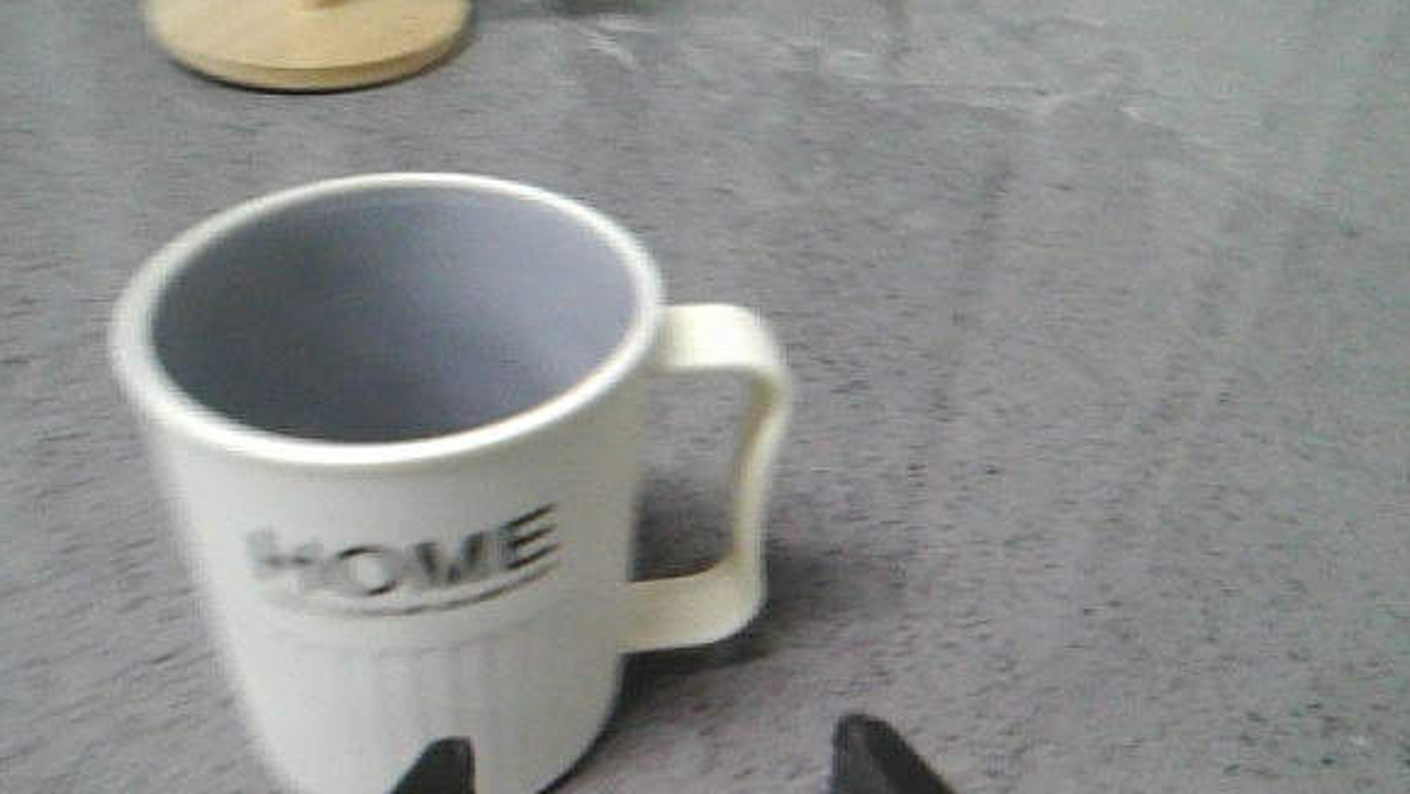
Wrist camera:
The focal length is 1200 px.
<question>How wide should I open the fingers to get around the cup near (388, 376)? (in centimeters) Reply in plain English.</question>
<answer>A gripper closing on the cup near (388, 376) needs an opening of about 10.6 centimeters.</answer>
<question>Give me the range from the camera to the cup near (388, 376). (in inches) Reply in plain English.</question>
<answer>The cup near (388, 376) has a depth from the camera of 9.6 inches.</answer>
